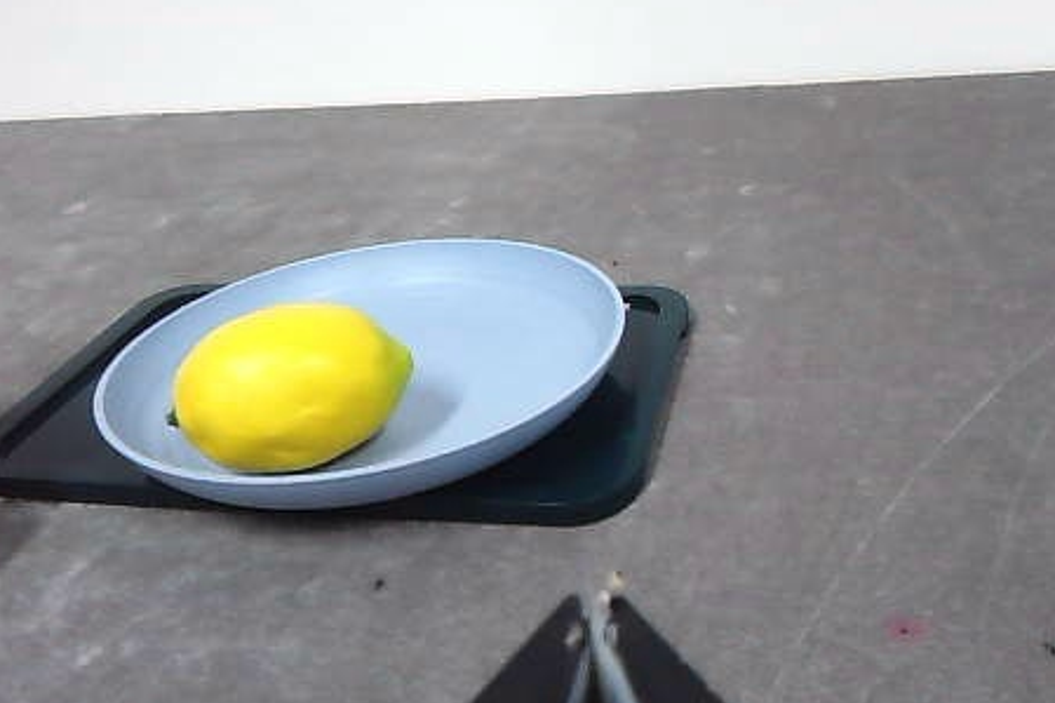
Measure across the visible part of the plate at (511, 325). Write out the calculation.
Physical span ≈ 18.9 cm
Edges: (102, 434), (623, 318)
Apparent span = √((623 − 102)² + (434 − 318)²) = 534 px
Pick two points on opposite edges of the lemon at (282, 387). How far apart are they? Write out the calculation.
Physical span ≈ 7.4 cm
Edges: (175, 387), (402, 387)
Apparent span = 402 − 175 = 227 px
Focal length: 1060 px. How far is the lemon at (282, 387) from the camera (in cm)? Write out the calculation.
Depth = focal length × physical span ÷ apparent span = 1060 × 7.4 ÷ 227 = 34.6 cm
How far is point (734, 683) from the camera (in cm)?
28.8
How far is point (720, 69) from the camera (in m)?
0.75
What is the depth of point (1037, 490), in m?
0.34
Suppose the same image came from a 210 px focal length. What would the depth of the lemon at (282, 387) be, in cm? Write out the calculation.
Depth = focal length × physical span ÷ apparent span = 210 × 7.4 ÷ 227 = 6.8 cm
